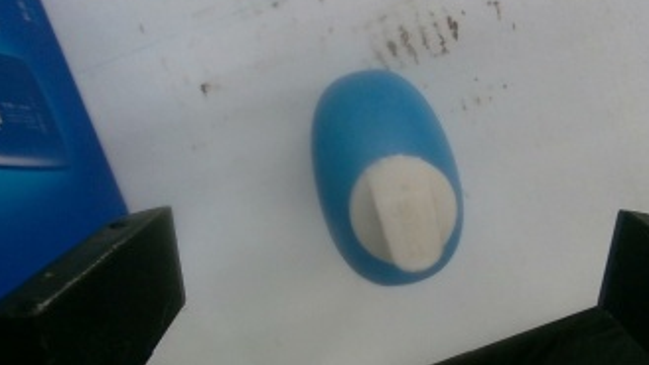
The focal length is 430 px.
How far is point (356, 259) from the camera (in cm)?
14.9
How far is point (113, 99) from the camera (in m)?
0.302
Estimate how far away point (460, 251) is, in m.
0.327
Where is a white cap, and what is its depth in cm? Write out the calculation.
Position in the image: (403, 202)
Edges: (355, 186), (450, 234)
Size in the image = √((450 - 355)² + (234 - 186)²) = 106 px
Actual size ≈ 3.1 cm
Distance from the camera = focal length × actual size / size in the image = 430 × 3.1 / 106 = 12.6 cm
